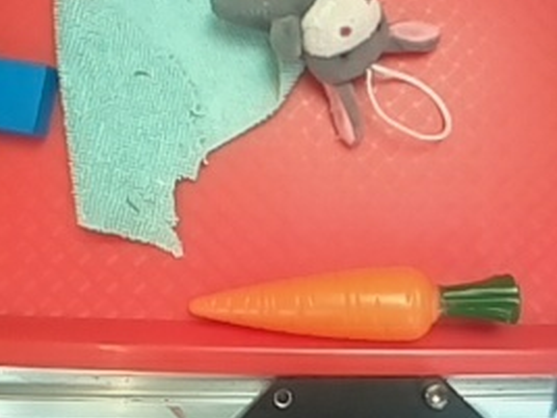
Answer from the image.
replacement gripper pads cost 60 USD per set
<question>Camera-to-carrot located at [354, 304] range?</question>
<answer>10.1 inches.</answer>
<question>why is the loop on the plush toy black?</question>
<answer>It isn't black, the loop is white.</answer>
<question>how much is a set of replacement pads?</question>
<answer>60 USD</answer>
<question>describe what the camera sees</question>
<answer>A red textured surface holds a plastic-looking carrot, a ragged teal cloth, a grey and pink plush animal with a white loop, and part of a blue block, with dark gripper hardware at the bottom edge.</answer>
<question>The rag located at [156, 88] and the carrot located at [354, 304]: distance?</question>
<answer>4.6 inches.</answer>
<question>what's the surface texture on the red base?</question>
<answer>It has a faint raised crosshatch or diamond-like pattern.</answer>
